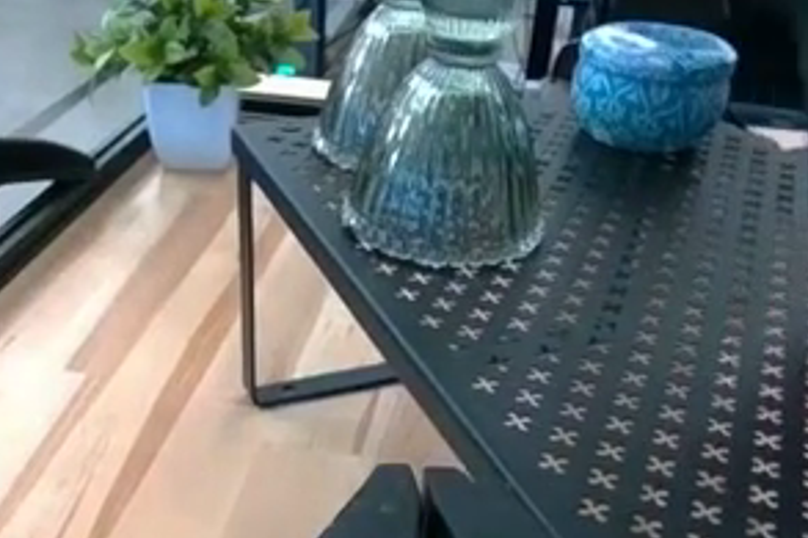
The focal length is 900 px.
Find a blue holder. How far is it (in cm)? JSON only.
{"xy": [657, 89], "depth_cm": 35.0}
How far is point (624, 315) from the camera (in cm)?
26.3
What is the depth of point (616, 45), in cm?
36.3
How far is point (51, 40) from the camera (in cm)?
390.0
